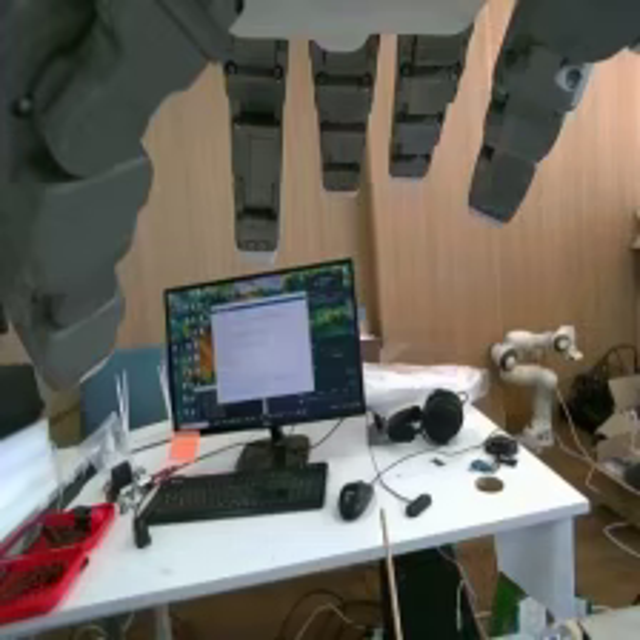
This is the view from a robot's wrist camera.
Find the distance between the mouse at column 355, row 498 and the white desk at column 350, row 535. about 6.8 cm
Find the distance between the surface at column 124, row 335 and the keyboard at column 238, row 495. about 225.6 cm
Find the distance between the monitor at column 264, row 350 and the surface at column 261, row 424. about 15.3 cm
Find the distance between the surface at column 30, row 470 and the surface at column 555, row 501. about 139.0 cm
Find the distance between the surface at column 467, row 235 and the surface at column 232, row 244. about 162.7 cm
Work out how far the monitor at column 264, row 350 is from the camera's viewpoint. about 107.2 cm
